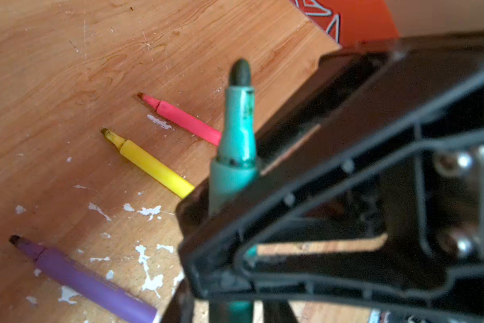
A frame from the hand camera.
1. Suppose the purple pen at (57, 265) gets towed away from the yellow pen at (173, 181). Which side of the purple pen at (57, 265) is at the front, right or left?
left
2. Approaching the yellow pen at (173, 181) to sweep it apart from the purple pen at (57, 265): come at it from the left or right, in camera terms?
left
